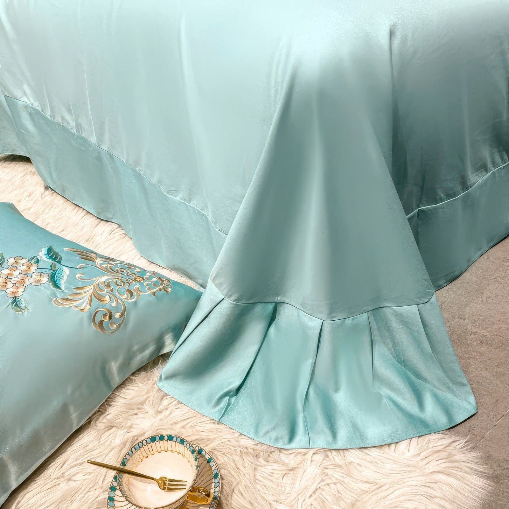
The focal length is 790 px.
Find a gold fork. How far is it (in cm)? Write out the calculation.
Location: (161, 481)
Opposite edges: (86, 462), (186, 487)
Span in the image = √((186 − 86)² + (487 − 462)²) = 103 px
Actual span ≈ 13.0 cm
Distance = focal length × actual span / span in the image = 790 × 13.0 / 103 = 99.7 cm
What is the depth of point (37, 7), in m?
1.343
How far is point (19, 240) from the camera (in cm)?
115.6
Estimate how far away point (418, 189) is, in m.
1.183
